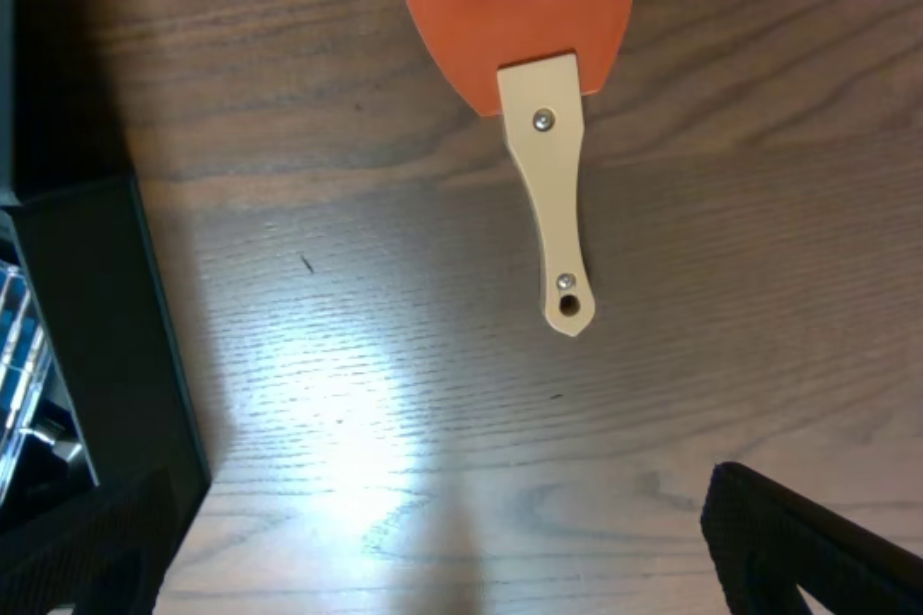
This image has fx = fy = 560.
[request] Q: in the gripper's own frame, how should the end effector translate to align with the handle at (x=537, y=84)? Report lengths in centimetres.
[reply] Right 4.1 centimeters, up 5.9 centimeters
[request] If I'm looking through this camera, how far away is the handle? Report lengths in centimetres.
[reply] ~23.2 centimeters
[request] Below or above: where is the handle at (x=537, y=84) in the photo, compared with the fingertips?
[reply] Above
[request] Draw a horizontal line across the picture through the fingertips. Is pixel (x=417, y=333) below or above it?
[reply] Above
